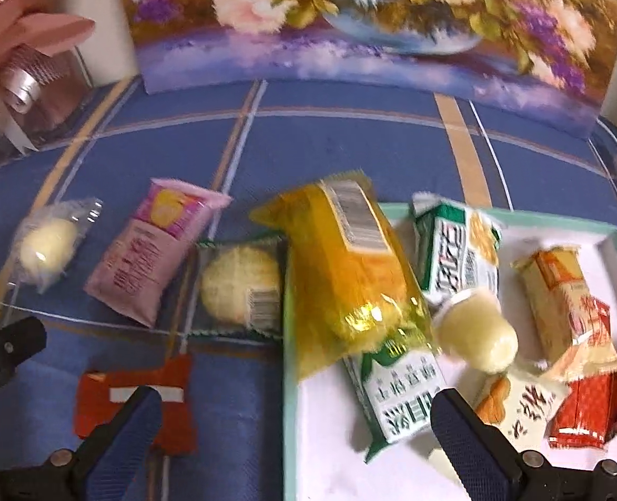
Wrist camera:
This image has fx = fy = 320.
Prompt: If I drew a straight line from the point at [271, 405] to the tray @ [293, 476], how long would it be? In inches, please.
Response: 1.8 inches

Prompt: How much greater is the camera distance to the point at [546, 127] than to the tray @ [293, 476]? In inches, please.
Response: 7.1 inches

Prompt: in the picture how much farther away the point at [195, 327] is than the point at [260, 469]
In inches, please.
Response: 1.8 inches

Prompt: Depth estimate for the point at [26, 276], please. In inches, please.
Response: 7.9 inches

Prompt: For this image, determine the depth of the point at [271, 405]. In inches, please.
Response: 6.6 inches

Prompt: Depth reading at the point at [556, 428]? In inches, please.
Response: 5.3 inches

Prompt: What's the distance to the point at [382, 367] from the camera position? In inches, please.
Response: 5.9 inches

